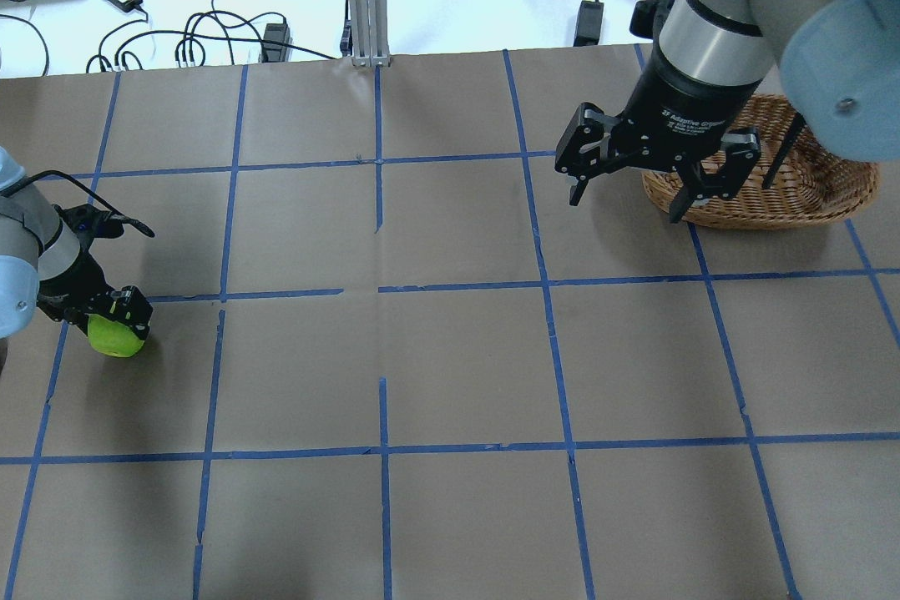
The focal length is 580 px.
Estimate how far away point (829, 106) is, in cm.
25.4
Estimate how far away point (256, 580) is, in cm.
72.6
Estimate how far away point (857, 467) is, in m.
0.745
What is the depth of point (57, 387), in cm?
84.7
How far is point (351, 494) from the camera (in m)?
0.766
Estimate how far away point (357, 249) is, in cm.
91.5
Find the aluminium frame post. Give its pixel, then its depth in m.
(369, 17), 0.971 m
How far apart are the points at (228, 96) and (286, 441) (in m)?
0.634
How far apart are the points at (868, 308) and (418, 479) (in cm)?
68.8
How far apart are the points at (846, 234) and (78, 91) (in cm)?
131.2
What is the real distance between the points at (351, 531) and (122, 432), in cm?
34.6
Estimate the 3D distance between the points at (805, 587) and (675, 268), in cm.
43.1
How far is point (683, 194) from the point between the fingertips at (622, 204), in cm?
5.2
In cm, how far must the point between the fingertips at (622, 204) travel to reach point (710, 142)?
12.7
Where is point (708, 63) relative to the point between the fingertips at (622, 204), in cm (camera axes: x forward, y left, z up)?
-18.1, 2.4, 6.1
